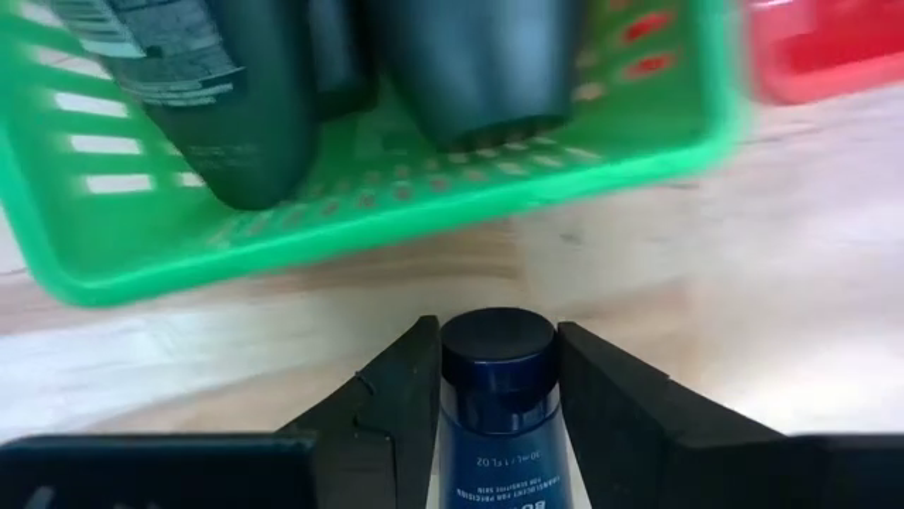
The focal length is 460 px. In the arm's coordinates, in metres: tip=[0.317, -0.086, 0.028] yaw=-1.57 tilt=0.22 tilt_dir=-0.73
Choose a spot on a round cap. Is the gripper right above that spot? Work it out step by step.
Round cap: pixel (497, 347)
Spot straight below the gripper: (498, 338)
Offset right in the picture ≈ -0.001 m
Offset up in the picture ≈ 0.000 m
Picture right, in the arm's axes = (cos(yaw), sin(yaw)) = (cos(-1.57), sin(-1.57)) = (0.001, -1.000)
Picture up, in the arm's axes = (-sin(yaw), cos(yaw)) = (1.000, 0.001)
Move = offset right × picture right + offset up × picture up = -0.001 × (0.001, -1.000) + 0.000 × (1.000, 0.001) = (0.000, 0.001) m
Goal = tip + move = (0.317, -0.086) + (0.000, 0.001) = (0.317, -0.085) m
Length of the move = √(0.000² + 0.001²) = 0.001 m
Lined up (within 0.02 m)? 0.001 < 0.02, so yes
